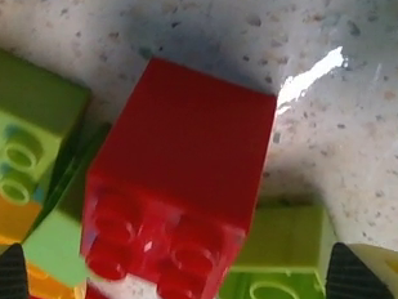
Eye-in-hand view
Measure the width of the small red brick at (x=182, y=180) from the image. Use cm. 3.1 centimeters
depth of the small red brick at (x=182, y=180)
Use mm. 96 millimeters
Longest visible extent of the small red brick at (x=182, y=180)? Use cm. 4.7 centimeters
